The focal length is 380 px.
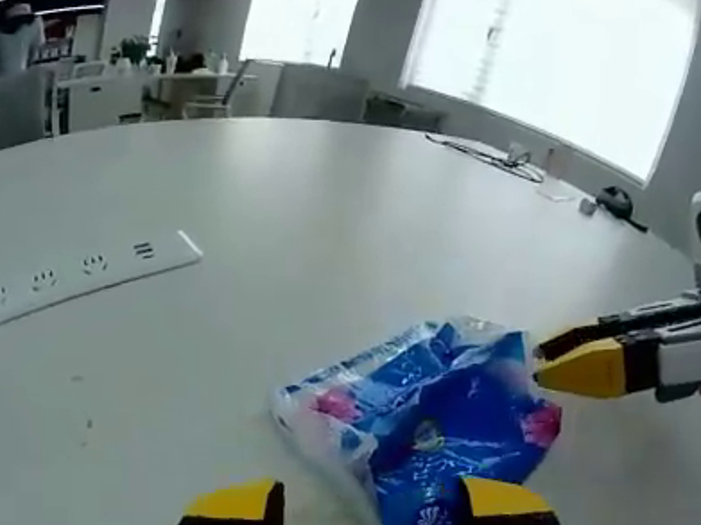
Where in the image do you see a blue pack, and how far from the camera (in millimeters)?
(422, 425), 153 millimeters

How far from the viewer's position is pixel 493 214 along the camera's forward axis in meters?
0.567

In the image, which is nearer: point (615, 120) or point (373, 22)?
point (615, 120)

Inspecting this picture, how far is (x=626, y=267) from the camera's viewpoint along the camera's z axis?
55.0 centimetres

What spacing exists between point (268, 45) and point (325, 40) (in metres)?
0.889

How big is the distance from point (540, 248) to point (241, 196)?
393mm

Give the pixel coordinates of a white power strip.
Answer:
(36,300)

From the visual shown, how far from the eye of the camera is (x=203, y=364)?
182mm

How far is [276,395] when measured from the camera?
16.9cm

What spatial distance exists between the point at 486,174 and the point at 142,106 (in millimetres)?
5143

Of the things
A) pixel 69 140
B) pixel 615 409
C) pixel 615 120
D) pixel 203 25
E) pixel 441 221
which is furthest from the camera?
pixel 203 25

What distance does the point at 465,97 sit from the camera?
221.2 cm

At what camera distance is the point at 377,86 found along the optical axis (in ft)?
8.557

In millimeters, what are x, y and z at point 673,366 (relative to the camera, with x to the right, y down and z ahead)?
(153, 43, 125)

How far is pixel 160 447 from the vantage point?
13.4 centimetres

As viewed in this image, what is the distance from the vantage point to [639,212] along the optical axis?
157.2cm

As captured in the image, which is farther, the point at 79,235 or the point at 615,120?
the point at 615,120

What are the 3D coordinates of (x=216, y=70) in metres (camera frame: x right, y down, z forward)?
(-1.240, -1.810, 3.029)

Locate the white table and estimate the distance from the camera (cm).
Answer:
(108, 429), 13.2 cm

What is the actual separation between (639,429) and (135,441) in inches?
12.52
